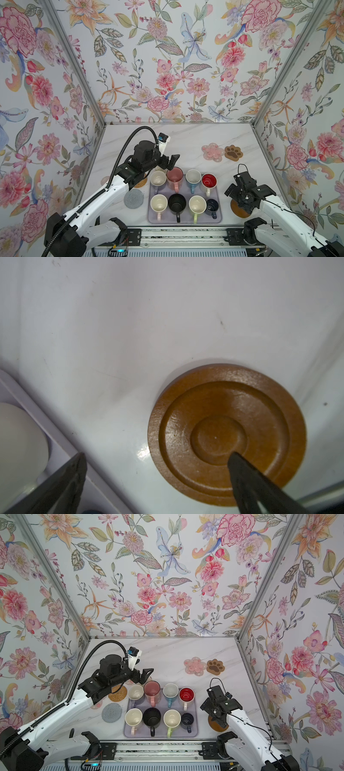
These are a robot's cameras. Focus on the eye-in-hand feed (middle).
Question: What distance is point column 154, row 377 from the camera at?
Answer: 0.115 m

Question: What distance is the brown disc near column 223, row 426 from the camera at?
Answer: 0.117 m

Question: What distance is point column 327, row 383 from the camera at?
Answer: 0.108 m

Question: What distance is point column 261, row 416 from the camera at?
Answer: 0.110 m

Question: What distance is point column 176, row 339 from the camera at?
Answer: 0.106 m

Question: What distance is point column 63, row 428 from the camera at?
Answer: 0.134 m

